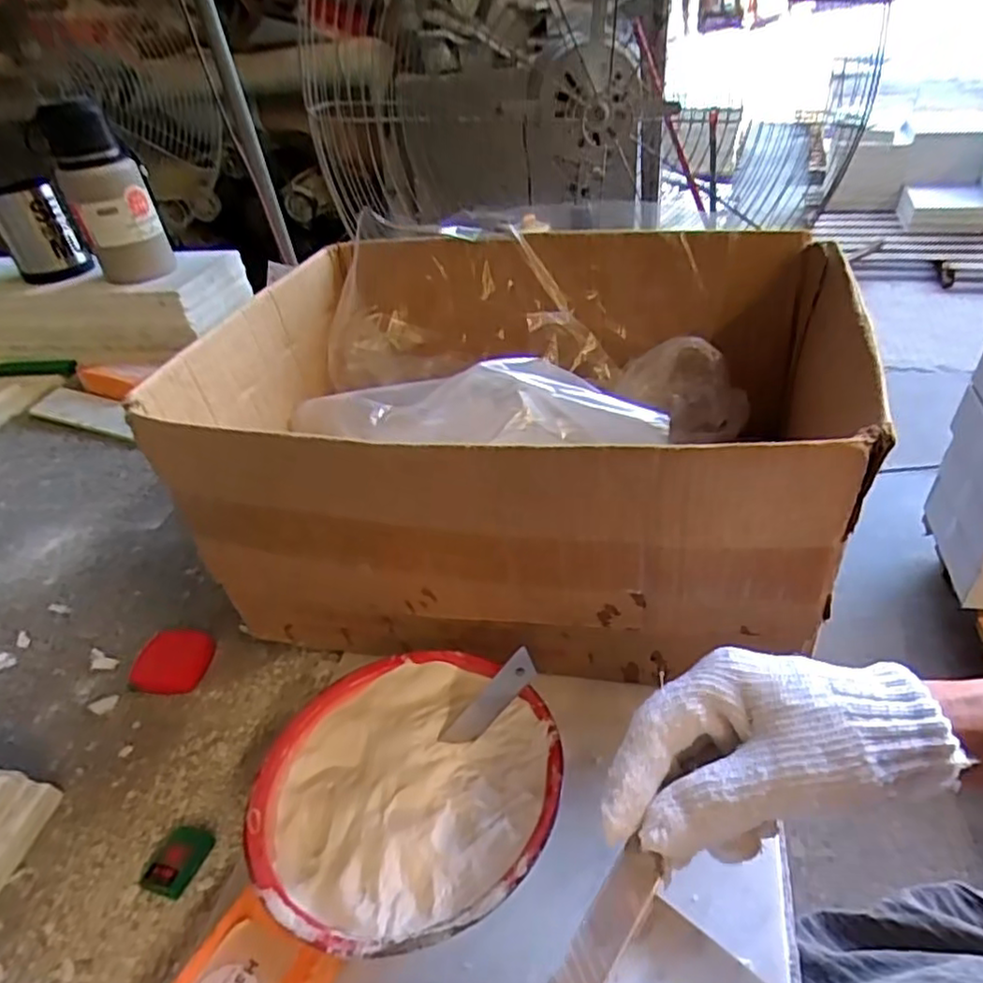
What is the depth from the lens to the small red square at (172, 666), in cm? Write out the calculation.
Edges: (133, 662), (211, 662)
Physical size parallel to the image plane ≈ 6.0 cm
Size in pixels = 211 - 133 = 78 px
Focal length ≈ 660 px
Distance from the camera = focal length × physical size / size in pixels = 660 × 6.0 / 78 = 50.8 cm
